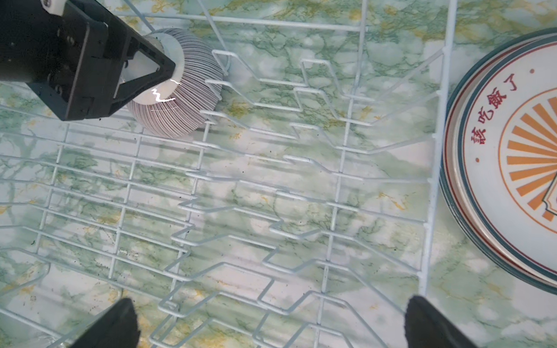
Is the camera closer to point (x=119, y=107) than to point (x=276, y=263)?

Yes.

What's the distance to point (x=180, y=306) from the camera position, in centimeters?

Roughly 33.4 centimeters.

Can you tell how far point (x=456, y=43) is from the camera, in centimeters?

Roughly 28.5 centimeters.

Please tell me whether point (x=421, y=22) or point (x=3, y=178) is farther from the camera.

Point (x=3, y=178).

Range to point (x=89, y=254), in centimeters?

Roughly 36.4 centimeters.

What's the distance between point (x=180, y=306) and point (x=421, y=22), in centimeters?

Roughly 37.8 centimeters.

